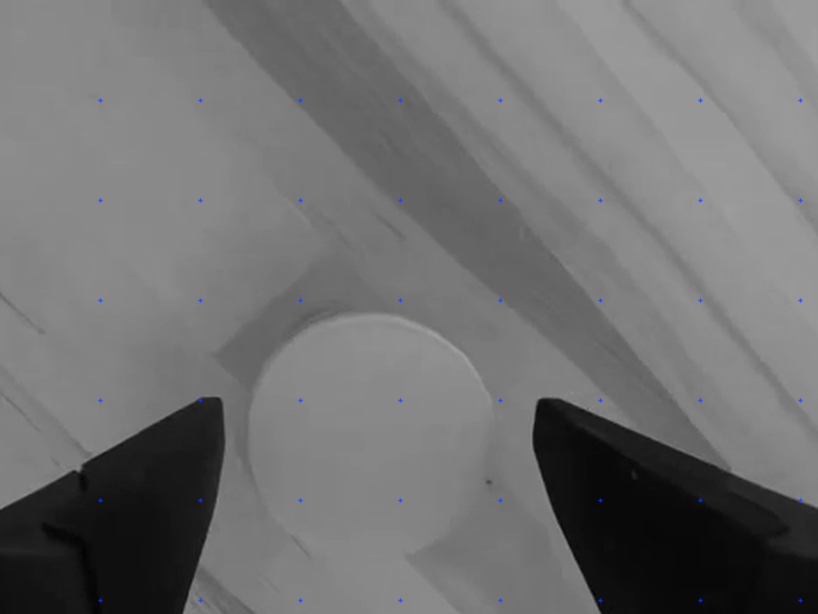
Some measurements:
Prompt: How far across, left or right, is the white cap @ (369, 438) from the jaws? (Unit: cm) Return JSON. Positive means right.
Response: {"right_cm": -0.4}

